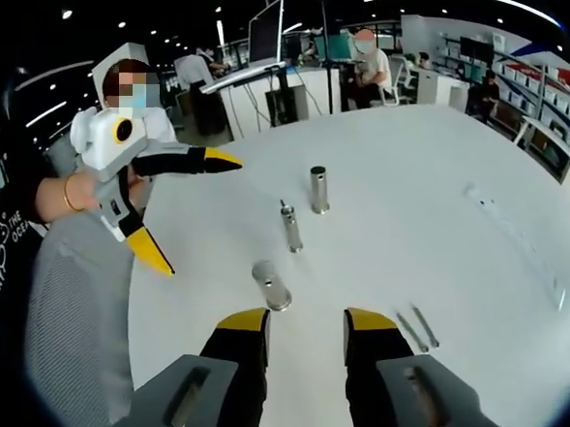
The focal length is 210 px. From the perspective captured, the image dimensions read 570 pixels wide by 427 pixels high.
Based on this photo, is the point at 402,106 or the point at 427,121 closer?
the point at 427,121

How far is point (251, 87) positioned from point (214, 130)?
4.840ft

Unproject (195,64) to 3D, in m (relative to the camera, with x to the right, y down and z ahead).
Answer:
(-1.191, -1.926, 1.937)

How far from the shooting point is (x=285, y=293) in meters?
0.190

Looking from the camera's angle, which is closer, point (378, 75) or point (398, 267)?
point (398, 267)

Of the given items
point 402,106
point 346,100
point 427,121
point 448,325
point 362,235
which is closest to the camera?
point 448,325

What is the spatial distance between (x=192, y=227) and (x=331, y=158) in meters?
0.283

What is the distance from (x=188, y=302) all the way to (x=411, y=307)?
253 millimetres

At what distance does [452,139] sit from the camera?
394mm

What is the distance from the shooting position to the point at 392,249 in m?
0.219

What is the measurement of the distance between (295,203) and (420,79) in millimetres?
3555

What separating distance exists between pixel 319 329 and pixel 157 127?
2.835ft

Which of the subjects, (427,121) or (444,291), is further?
(427,121)

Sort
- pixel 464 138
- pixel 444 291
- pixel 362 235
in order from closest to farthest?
pixel 444 291 < pixel 362 235 < pixel 464 138

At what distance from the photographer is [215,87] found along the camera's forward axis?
1.562 ft

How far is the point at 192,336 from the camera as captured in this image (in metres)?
0.181

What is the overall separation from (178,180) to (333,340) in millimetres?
449

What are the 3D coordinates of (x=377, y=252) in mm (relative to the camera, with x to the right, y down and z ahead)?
(109, 45, 221)

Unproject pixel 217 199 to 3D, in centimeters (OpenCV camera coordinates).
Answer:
(-11.9, -2.4, 34.7)

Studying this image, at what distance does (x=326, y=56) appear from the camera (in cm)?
133.3

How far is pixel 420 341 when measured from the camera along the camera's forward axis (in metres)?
0.136

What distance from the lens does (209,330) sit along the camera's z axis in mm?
186

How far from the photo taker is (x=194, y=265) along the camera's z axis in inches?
9.93
